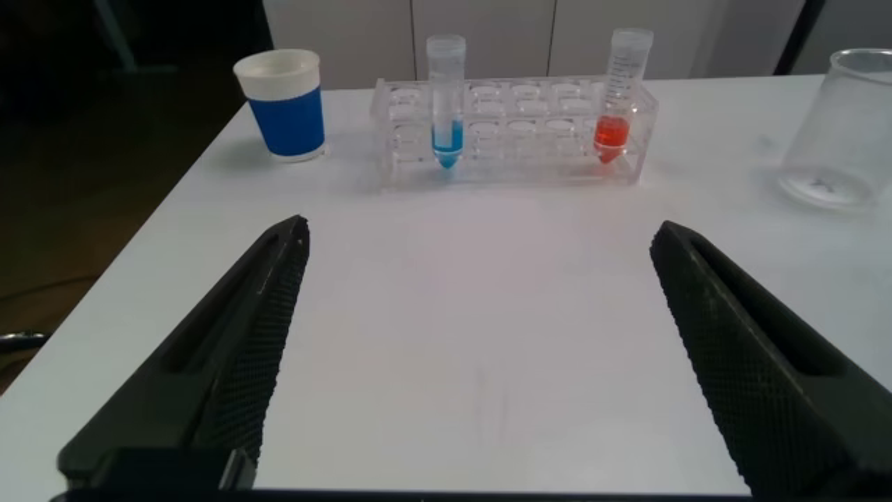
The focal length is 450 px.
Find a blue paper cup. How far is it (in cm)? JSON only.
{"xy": [283, 120], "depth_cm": 42.6}
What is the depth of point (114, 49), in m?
2.914
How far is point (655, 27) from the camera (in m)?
1.083
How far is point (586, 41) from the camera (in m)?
1.226
